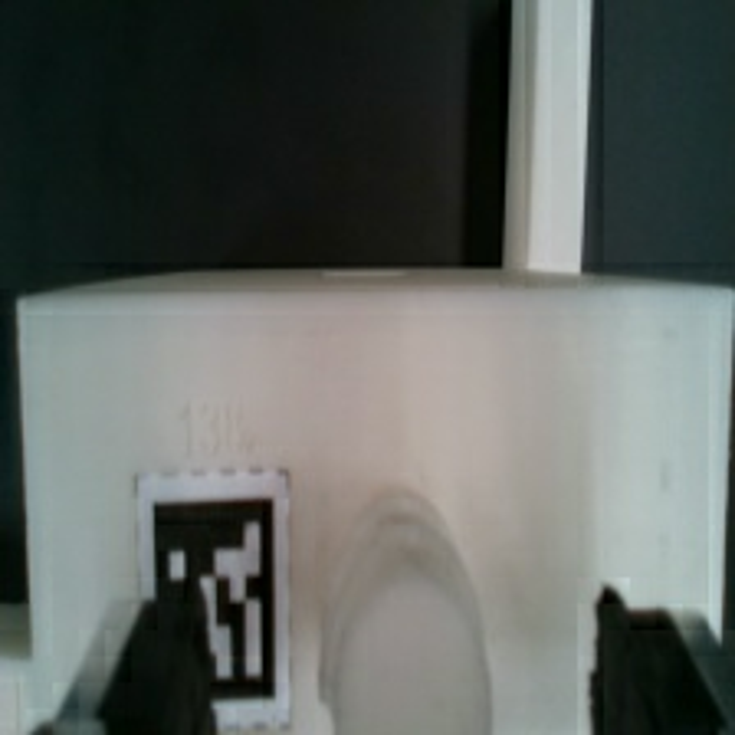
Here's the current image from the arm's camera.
please estimate depth for pixel x=264, y=73
[inches] Reply in plain English.
=> Pixel x=264, y=73 is at a depth of 8.3 inches.
Check whether the distance from the camera to pixel x=224, y=152 is below 4 inches.
=> no
Can you tell how far pixel x=44, y=106 is from the camera (inches)? Reply in plain English.
=> The camera sees pixel x=44, y=106 at a depth of 8.1 inches.
How far away does pixel x=477, y=185 sit from the point where this was shot (inches)? Reply in plain English.
=> Judging by eye, pixel x=477, y=185 is 8.6 inches from the camera.
Camera distance of pixel x=523, y=93 (inches)? Reply in plain English.
=> Relative to the camera, pixel x=523, y=93 sits at a depth of 7.9 inches.
Estimate, in the real 3D scene, the distance from pixel x=477, y=185 to pixel x=8, y=218. [inches] Reply in plain English.
=> A string stretched from pixel x=477, y=185 to pixel x=8, y=218 would measure 7.5 inches.
